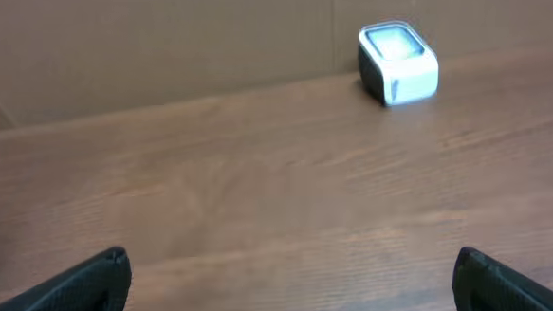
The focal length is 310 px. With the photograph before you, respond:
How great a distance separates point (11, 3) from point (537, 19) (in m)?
0.937

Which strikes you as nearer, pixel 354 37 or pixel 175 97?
pixel 354 37

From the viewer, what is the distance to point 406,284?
0.236 metres

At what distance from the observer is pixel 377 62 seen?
0.452 metres

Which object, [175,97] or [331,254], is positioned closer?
[331,254]

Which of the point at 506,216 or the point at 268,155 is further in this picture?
the point at 268,155

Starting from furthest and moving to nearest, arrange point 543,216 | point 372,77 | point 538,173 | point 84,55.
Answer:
1. point 84,55
2. point 372,77
3. point 538,173
4. point 543,216

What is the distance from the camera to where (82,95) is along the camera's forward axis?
61.4 cm

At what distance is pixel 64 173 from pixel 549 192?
586 millimetres

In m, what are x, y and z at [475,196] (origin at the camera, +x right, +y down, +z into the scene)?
(0.198, 0.041, 0.298)

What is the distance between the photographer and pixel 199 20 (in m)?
0.541

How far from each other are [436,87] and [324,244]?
0.330 meters

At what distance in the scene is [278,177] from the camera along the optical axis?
0.366m

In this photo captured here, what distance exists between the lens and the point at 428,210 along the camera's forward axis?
0.292 metres

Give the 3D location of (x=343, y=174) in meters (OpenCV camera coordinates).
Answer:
(0.078, 0.022, 0.353)

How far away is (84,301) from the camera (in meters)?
0.078

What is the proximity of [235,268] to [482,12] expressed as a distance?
0.629 metres

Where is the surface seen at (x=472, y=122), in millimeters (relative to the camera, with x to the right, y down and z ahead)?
(265, -44, 403)

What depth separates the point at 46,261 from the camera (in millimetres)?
312

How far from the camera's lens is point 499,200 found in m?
0.289

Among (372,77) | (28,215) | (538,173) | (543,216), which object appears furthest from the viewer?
(372,77)

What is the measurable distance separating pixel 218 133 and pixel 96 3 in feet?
1.009

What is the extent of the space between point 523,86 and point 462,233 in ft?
1.129
